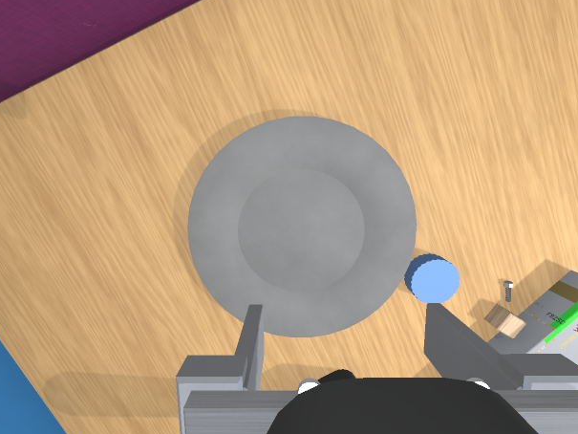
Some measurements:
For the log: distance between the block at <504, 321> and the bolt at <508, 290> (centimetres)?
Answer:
3.5
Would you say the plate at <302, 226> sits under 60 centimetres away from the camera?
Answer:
Yes.
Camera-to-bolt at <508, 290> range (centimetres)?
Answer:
32.2
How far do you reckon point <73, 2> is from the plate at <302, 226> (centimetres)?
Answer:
26.8
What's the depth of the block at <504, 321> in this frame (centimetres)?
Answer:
31.1
